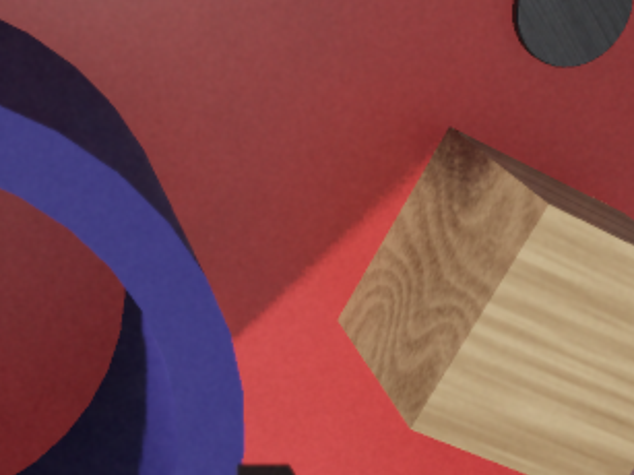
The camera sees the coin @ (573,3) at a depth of 0.20 meters.
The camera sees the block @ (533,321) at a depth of 0.17 meters.
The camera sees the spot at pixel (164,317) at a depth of 0.15 meters.
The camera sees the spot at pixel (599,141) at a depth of 0.21 meters.
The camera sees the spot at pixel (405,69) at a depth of 0.19 meters.
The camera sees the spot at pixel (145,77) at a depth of 0.18 meters.
